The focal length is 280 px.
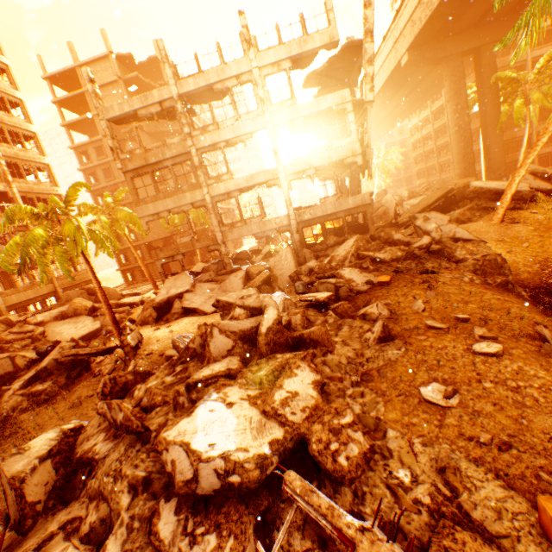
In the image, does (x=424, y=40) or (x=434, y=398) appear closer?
(x=434, y=398)

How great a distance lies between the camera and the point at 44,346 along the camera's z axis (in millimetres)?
14578

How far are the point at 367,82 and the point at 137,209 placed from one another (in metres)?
16.4

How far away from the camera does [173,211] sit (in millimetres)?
18453

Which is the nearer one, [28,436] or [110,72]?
[28,436]

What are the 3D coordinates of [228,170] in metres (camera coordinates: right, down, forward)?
(-3.01, -6.76, 17.66)

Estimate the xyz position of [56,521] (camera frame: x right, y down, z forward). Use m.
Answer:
(-3.66, 4.09, 4.60)

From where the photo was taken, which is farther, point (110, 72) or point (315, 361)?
point (110, 72)

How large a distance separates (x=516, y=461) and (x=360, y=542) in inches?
98.9

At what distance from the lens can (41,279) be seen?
1416 centimetres

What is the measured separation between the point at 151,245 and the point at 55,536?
1763 inches

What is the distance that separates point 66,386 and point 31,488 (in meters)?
9.12

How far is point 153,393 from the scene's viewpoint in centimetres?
584

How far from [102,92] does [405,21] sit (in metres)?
38.3

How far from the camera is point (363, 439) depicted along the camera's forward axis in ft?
13.7

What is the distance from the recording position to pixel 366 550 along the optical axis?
252 centimetres

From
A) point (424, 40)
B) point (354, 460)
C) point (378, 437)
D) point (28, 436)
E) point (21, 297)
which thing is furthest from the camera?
point (424, 40)

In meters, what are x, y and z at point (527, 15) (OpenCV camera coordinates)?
(7.56, -7.82, 8.30)

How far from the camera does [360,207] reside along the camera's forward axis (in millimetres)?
17656

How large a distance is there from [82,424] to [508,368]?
29.3ft

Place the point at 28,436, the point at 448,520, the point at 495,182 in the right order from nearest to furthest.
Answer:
1. the point at 448,520
2. the point at 28,436
3. the point at 495,182

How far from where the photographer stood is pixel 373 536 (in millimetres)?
2559

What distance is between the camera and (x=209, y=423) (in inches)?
174
